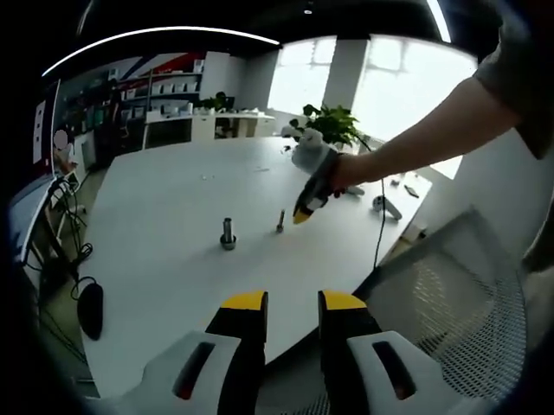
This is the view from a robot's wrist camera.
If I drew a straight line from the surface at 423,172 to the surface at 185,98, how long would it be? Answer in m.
5.97 m

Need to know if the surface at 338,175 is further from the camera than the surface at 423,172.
no

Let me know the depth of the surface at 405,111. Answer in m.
1.89 m

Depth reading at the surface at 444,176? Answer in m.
1.72 m

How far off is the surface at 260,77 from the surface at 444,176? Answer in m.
5.02 m

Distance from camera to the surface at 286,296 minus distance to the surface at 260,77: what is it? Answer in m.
-3.84 m

